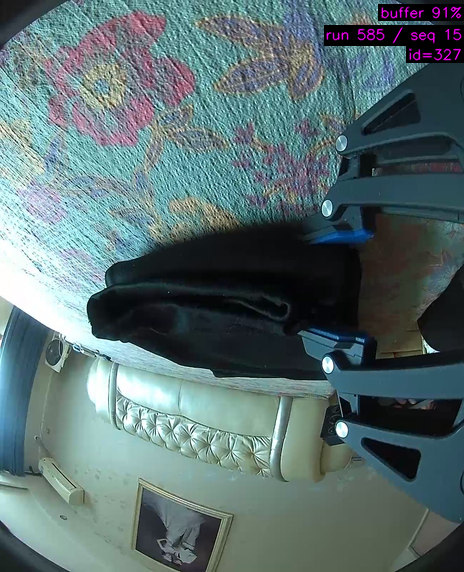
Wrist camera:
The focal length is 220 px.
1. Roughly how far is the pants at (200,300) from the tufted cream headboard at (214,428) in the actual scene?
Around 138.0 cm.
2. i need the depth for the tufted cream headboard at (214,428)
I'd estimate 115.9 cm.
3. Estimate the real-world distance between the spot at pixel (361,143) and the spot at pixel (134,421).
Close to 190.7 cm.
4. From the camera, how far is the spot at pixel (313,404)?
Looks like 102.1 cm.
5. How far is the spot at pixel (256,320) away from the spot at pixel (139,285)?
About 7.2 cm, straight-line.
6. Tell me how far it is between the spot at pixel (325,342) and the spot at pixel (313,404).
My estimate is 121.3 cm.
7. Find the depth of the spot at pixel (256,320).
Roughly 10.8 cm from the viewpoint.
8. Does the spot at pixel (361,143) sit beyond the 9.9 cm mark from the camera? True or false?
false
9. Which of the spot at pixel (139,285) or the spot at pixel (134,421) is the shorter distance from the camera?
That would be the spot at pixel (139,285).
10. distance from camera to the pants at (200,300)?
11.8 cm.
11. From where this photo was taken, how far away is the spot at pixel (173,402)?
It's 127.9 cm away.
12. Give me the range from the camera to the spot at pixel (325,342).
Depth: 8.7 cm.
